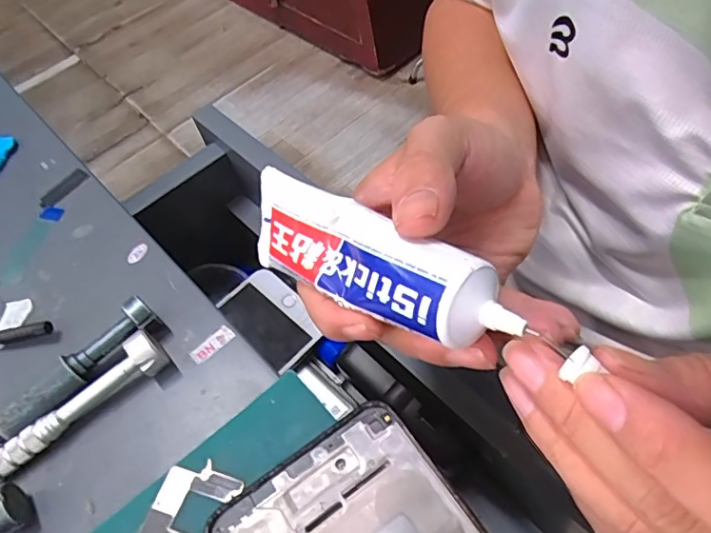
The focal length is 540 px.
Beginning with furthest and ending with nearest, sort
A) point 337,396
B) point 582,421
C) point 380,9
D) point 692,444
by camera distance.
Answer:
point 380,9, point 337,396, point 582,421, point 692,444

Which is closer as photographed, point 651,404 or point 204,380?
point 651,404

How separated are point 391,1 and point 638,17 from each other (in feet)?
3.84

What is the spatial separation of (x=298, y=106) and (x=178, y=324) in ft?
4.21

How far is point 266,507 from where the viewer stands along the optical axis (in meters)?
0.18

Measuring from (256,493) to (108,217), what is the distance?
0.599 ft

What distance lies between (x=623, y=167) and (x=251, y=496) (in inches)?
9.60

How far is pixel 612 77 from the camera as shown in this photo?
0.846 ft

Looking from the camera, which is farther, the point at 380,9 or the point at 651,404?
the point at 380,9

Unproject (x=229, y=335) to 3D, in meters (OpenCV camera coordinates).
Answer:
(-0.056, 0.031, 0.247)

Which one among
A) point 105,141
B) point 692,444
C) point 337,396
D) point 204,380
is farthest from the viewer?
point 105,141

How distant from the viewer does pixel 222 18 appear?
1759 millimetres

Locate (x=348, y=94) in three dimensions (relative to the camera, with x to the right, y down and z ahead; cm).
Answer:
(-1.6, -45.5, 143.3)

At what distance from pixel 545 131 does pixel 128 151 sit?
1.38 m

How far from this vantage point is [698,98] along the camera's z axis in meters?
0.23

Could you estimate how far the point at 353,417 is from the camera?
192 millimetres

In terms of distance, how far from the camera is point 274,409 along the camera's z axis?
205 millimetres

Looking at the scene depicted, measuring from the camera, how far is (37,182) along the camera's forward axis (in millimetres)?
323

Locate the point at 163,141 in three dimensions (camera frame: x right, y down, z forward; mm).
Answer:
(-521, -341, 1503)

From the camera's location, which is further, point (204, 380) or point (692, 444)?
point (204, 380)

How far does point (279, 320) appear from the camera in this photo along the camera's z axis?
1.328 ft

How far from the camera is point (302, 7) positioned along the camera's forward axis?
1361 millimetres

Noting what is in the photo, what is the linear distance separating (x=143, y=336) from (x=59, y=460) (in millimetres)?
58
